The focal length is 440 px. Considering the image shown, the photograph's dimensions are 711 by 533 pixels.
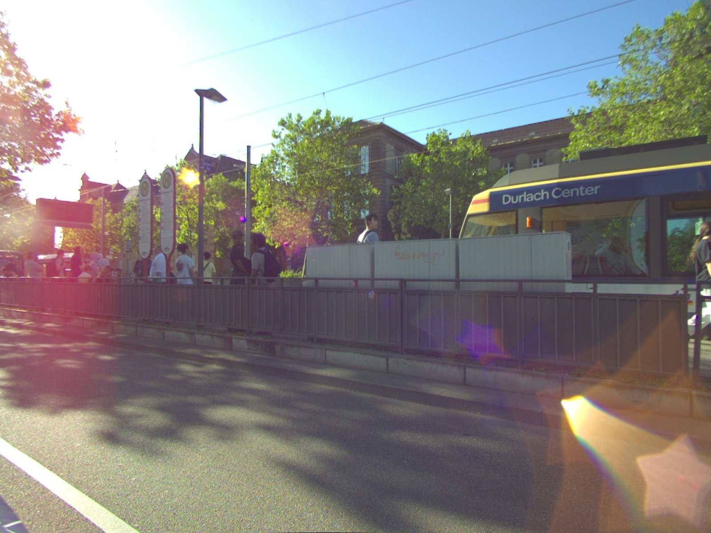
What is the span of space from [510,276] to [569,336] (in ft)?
2.73

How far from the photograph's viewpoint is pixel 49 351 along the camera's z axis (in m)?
8.14

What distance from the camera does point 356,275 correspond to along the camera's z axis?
20.2 feet

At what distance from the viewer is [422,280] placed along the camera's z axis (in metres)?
5.60

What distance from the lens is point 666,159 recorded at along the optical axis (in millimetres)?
7438

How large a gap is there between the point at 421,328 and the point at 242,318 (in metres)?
3.24

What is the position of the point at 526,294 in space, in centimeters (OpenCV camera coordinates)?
(179, 28, 477)

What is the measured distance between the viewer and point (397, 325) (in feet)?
18.5

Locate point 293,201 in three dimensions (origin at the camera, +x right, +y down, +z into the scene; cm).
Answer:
(-481, -483, 3368)

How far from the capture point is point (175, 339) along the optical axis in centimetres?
810

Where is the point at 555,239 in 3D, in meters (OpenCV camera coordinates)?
(2.08, -0.28, 4.77)

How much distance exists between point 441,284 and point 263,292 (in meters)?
2.93

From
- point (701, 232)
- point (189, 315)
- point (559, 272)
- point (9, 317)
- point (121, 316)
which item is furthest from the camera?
point (9, 317)

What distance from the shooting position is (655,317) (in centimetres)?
423

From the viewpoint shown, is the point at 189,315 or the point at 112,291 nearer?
the point at 189,315

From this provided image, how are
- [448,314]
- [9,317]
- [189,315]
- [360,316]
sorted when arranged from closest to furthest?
[448,314], [360,316], [189,315], [9,317]

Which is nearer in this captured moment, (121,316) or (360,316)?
(360,316)

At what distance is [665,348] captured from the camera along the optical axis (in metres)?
4.20

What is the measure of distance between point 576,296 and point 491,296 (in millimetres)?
829

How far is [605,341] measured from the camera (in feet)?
14.4

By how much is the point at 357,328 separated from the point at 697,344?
138 inches

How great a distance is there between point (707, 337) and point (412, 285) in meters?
2.88

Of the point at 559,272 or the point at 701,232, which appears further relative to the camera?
the point at 701,232
